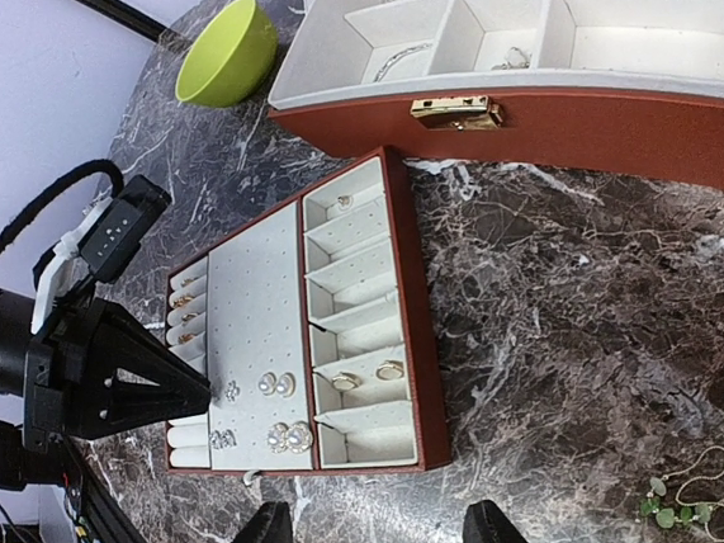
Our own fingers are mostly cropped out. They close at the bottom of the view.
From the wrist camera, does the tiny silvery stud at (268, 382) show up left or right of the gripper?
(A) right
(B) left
B
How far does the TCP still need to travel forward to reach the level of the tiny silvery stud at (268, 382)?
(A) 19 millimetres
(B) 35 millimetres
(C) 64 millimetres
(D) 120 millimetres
D
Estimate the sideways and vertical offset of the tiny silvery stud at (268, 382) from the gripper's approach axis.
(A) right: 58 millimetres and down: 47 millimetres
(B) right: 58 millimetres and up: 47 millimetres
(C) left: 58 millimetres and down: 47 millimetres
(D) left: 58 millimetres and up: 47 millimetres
C
